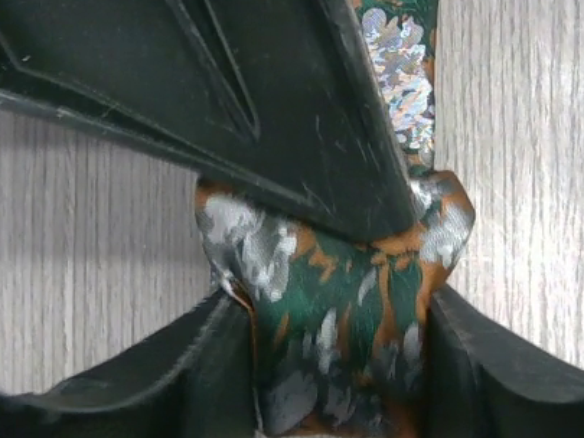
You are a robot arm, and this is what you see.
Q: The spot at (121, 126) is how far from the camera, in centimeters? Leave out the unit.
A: 9.9
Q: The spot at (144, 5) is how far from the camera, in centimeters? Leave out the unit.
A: 9.1
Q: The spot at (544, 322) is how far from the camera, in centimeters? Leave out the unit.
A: 15.8
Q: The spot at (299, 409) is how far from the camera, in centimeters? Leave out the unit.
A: 11.6
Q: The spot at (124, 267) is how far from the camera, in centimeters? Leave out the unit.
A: 17.8
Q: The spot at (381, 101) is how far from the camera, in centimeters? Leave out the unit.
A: 10.2
